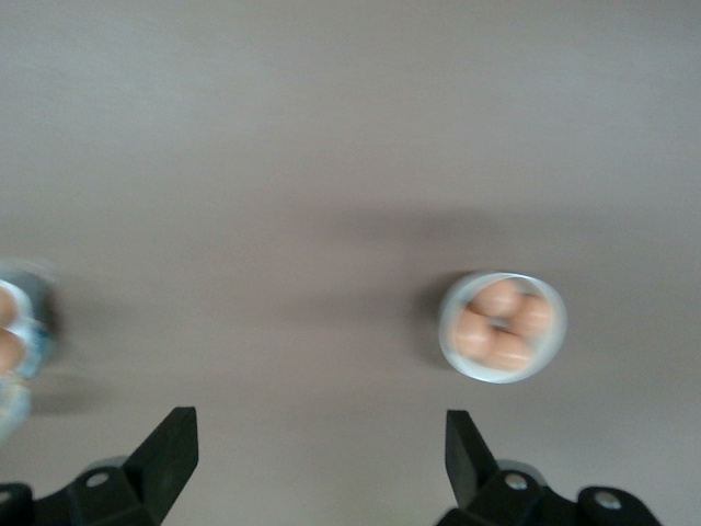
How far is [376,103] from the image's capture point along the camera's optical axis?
15.61 inches

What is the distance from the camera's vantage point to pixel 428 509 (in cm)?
54.0

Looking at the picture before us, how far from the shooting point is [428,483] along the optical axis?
529 mm

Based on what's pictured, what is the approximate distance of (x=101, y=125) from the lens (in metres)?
0.38

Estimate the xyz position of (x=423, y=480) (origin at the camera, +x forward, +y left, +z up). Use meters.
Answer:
(0.526, -0.087, -0.269)

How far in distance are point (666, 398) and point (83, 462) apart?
27.64 inches

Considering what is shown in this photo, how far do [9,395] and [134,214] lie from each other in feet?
0.77

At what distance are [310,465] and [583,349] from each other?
351mm

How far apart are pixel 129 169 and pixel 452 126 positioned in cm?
30.8

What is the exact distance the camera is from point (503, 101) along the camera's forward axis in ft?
1.34

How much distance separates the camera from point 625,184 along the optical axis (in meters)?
0.45

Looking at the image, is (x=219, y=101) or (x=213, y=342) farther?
(x=213, y=342)

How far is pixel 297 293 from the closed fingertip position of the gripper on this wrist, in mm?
283

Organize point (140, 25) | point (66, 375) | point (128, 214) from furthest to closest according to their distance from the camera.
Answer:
point (66, 375) → point (128, 214) → point (140, 25)

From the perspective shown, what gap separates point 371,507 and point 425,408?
0.15 meters

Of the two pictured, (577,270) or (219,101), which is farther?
(577,270)

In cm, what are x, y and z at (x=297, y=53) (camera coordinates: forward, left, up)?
(37.7, 5.0, 18.9)

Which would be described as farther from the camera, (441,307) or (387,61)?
(441,307)

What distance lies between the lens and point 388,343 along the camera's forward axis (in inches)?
18.40

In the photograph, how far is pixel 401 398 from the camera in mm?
489

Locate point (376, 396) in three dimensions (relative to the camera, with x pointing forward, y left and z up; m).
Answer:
(0.485, -0.026, -0.150)

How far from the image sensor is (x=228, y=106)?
38.4 cm

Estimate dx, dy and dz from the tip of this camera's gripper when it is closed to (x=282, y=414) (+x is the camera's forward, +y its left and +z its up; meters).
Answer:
(0.315, 0.070, -0.110)

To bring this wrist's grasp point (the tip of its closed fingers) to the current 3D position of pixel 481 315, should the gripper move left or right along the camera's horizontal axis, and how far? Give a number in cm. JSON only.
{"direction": "right", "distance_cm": 13.9}

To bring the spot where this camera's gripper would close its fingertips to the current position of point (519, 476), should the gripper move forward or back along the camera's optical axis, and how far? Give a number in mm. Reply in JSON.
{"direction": "back", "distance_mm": 59}

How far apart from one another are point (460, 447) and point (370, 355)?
34.7cm

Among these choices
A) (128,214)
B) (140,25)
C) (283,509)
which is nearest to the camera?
(140,25)
